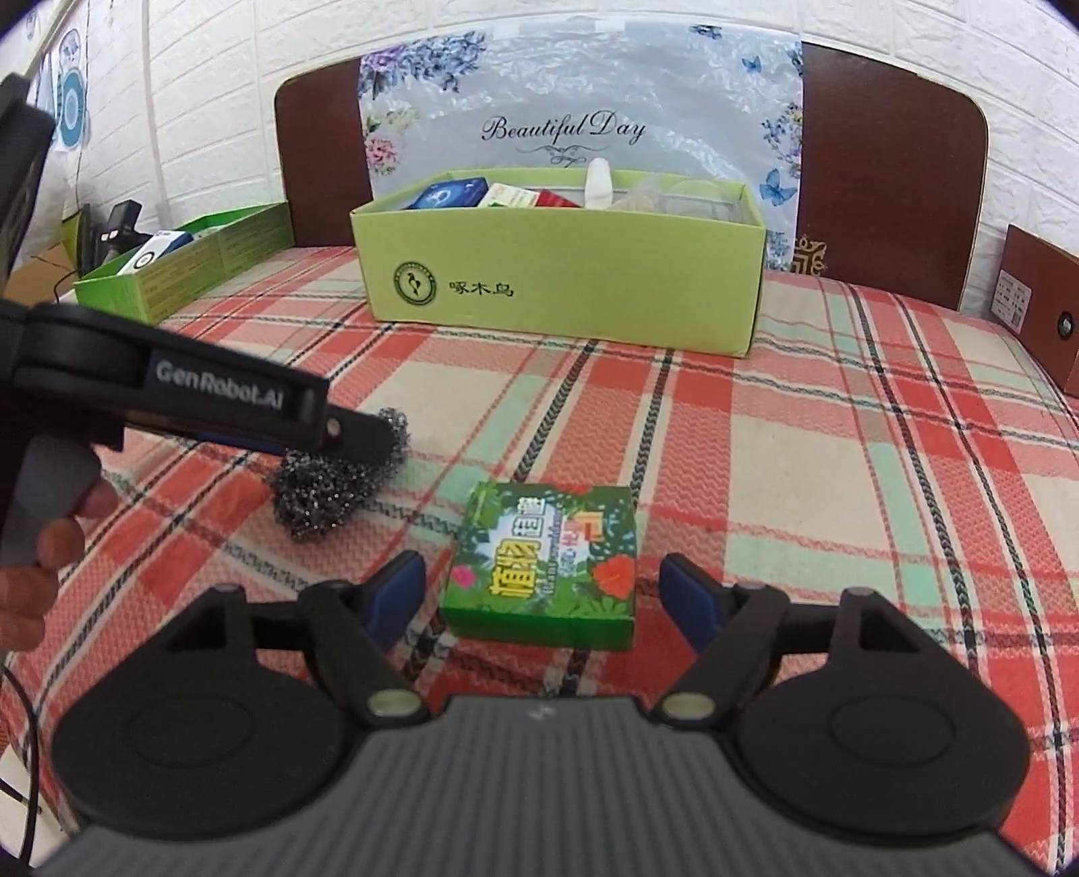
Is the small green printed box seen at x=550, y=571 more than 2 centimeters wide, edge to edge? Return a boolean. True
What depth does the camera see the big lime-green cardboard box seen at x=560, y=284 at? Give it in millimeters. That's 300 millimeters.
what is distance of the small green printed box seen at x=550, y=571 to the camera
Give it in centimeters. Its depth is about 14.2 centimeters.
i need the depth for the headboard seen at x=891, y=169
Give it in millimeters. Around 339 millimeters.
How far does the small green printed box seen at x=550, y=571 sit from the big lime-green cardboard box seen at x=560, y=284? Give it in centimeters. Looks like 20.8 centimeters.
